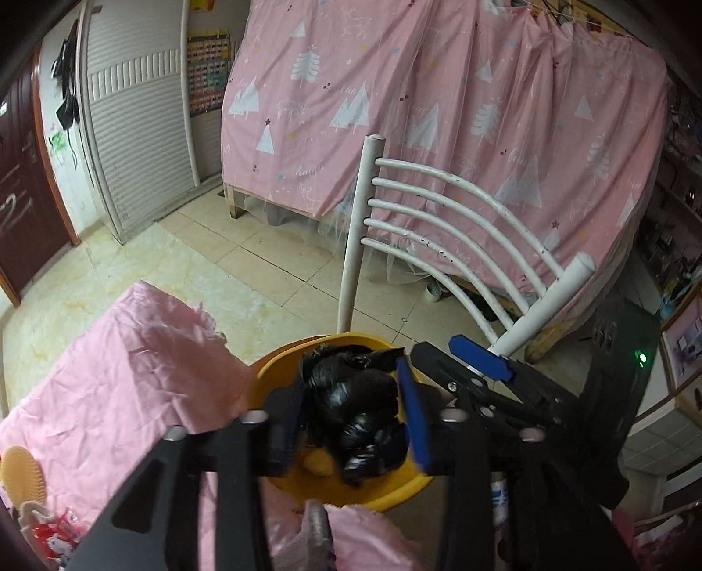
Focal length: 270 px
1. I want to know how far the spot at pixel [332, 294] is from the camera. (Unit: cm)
126.7 cm.
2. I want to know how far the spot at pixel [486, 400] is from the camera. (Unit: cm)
12.6 cm.
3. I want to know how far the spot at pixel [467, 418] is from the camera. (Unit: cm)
7.5 cm.
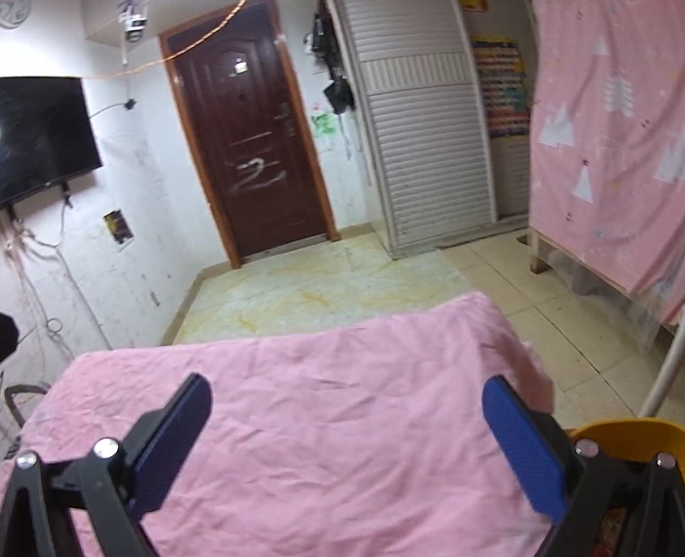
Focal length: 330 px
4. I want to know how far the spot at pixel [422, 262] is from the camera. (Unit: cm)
199.1 cm.
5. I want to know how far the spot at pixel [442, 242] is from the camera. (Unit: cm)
206.8 cm.
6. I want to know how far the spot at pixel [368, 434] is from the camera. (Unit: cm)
20.8 cm.
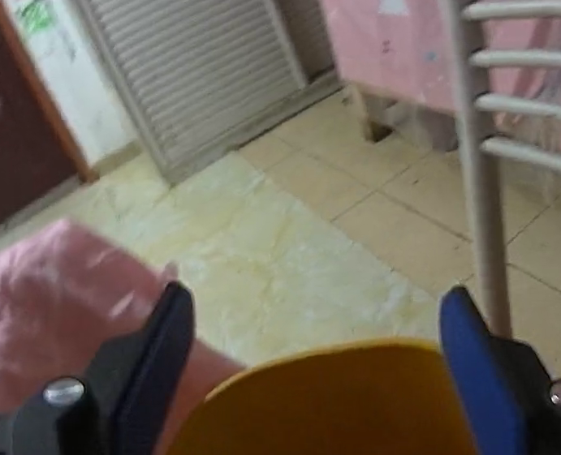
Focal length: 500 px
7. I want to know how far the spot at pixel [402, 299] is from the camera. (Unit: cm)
117.1 cm.
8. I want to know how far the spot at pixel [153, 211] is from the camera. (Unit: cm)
201.0 cm.
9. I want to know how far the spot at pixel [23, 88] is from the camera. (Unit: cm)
222.8 cm.
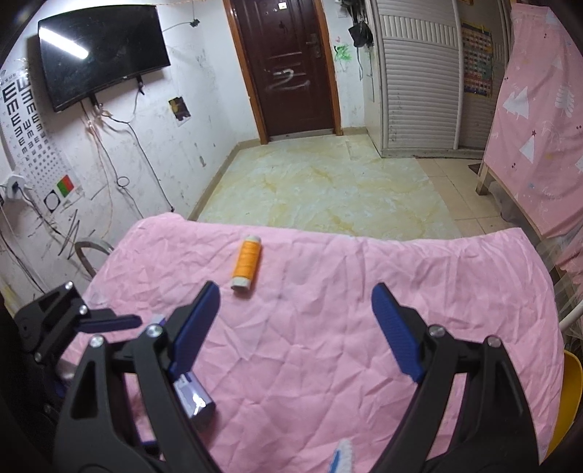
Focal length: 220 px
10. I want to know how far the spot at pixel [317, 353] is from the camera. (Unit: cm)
14.5 cm.
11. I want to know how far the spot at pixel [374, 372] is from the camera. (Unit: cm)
12.6 cm.
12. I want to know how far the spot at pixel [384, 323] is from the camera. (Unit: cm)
9.4 cm.
